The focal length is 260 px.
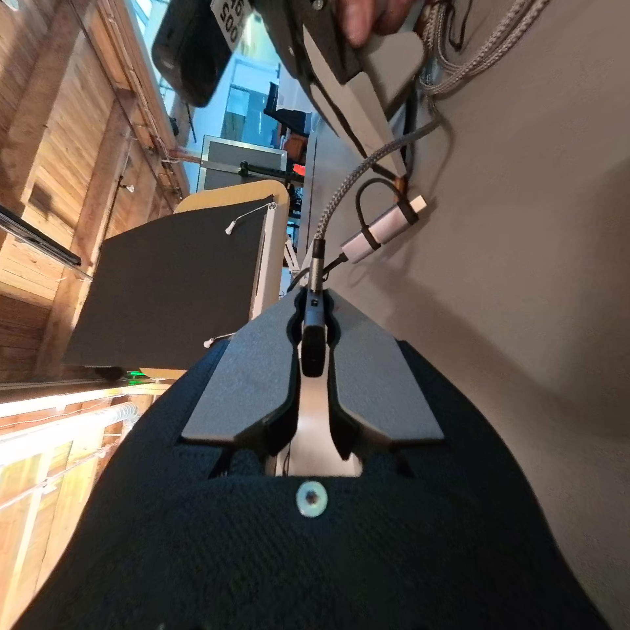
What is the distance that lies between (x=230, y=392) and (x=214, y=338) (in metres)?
0.335

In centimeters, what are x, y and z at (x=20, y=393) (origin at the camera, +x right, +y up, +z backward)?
(-278.1, -74.3, -249.9)

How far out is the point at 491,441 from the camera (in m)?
0.064

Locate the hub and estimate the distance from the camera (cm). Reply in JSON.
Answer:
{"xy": [313, 341], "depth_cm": 9.3}

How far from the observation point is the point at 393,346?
9.2cm

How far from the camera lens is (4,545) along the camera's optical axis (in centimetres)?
290.4

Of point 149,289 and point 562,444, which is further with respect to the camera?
point 149,289

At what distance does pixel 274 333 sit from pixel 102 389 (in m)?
4.057

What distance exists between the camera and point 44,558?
3842mm

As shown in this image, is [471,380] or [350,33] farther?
[350,33]

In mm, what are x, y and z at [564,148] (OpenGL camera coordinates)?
(85, 57, -90)

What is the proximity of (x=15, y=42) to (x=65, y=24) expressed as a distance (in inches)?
28.87

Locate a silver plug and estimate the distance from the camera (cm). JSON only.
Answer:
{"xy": [378, 233], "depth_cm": 16.4}

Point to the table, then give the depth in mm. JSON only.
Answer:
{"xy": [511, 306], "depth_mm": 102}

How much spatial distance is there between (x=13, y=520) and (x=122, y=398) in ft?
6.949

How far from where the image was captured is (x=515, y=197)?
106 mm

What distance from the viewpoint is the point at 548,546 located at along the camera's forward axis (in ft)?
0.155

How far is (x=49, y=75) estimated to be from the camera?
2.831m

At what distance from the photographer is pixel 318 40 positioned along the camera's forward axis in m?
0.150

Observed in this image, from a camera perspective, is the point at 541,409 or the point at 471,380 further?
the point at 471,380
